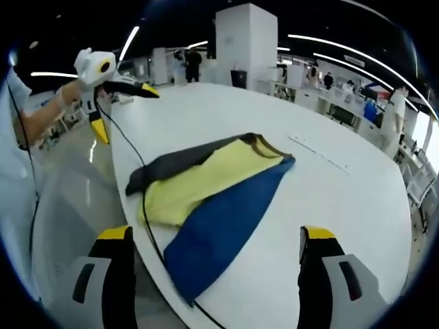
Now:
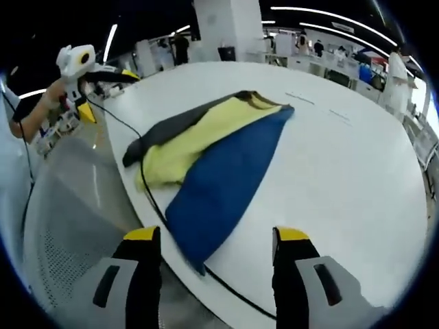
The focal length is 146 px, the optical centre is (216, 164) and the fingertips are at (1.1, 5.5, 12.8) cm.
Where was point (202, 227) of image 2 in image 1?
[195, 271]
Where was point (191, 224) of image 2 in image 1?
[186, 267]
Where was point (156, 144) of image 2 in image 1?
[159, 179]
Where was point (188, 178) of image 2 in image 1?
[186, 224]
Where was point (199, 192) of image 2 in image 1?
[196, 239]
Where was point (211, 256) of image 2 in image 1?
[201, 294]
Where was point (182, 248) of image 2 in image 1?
[176, 284]
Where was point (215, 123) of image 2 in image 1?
[218, 168]
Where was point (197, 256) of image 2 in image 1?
[189, 292]
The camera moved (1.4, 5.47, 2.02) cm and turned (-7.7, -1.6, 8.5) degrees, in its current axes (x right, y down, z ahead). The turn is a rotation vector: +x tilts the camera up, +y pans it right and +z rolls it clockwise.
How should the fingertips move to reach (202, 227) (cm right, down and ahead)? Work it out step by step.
In image 1: (195, 271)
Lens distortion: too large to triangulate
Estimated depth: about 16.4 cm
Right of the camera: about -1.7 cm
Down from the camera: about 7.5 cm
Offset = (right, down, depth) - fingertips = (-1.7, 7.5, 16.4) - (1.1, 5.5, 12.8) = (-2.8, 2.0, 3.6) cm
Between the fingers? no
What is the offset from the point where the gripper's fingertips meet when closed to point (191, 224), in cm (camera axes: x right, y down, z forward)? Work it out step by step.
In image 1: (186, 267)
Lens distortion: too large to triangulate
Estimated depth: about 16.7 cm
Right of the camera: about -3.0 cm
Down from the camera: about 7.3 cm
Offset = (right, down, depth) - fingertips = (-3.0, 7.3, 16.7) - (1.1, 5.5, 12.8) = (-4.1, 1.8, 3.9) cm
Between the fingers? no
